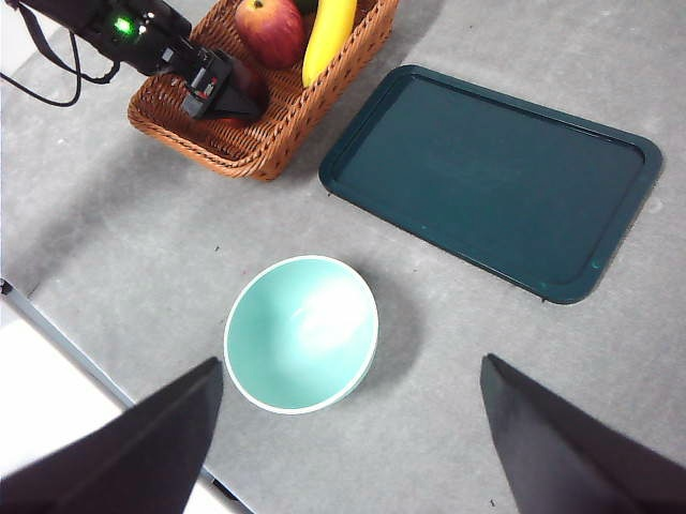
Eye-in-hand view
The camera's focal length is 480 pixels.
lens-to-surface at (65, 255) distance (centimetres): 52
depth of the surface at (71, 484) (centimetres): 7
closer one (the surface at (104, 153), the surface at (362, 138)): surface at (362, 138)
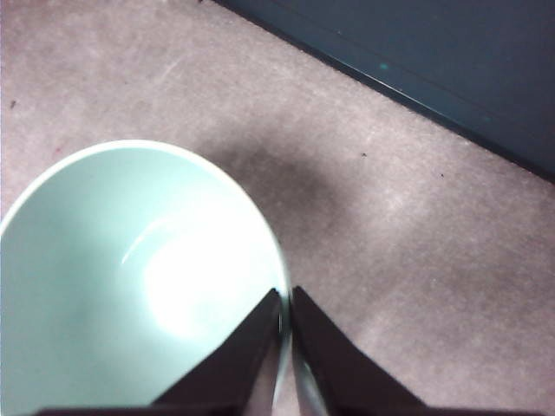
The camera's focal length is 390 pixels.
lens-to-surface at (177, 78) distance (centimetres): 20
depth of the surface at (203, 253) (centimetres): 18
closer one (the surface at (108, 373), the surface at (121, 91)): surface at (108, 373)
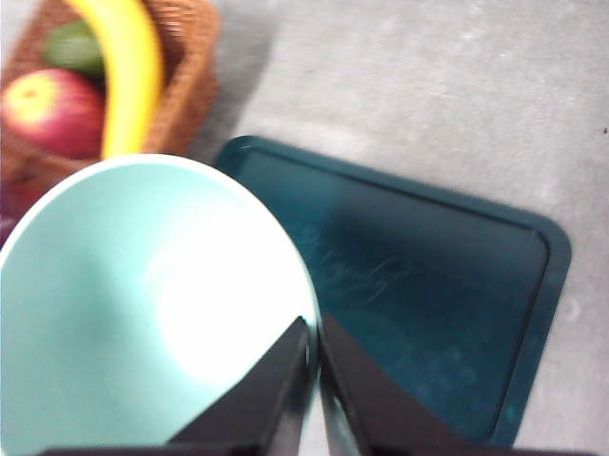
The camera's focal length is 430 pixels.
lens-to-surface at (535, 29) distance (centimetres): 33
depth of the surface at (529, 275) (centimetres): 27
closer one (the surface at (225, 132), the surface at (556, 171)): surface at (556, 171)
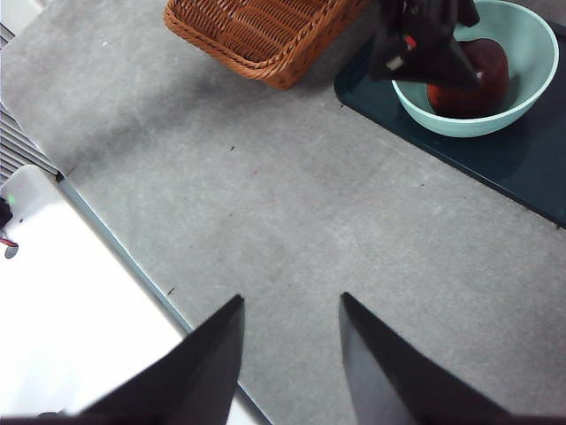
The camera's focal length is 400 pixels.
lens-to-surface at (229, 41) distance (centimetres): 47
depth of the surface at (77, 391) (centimetres): 37
closer one (the surface at (154, 368), the surface at (396, 176)): surface at (154, 368)
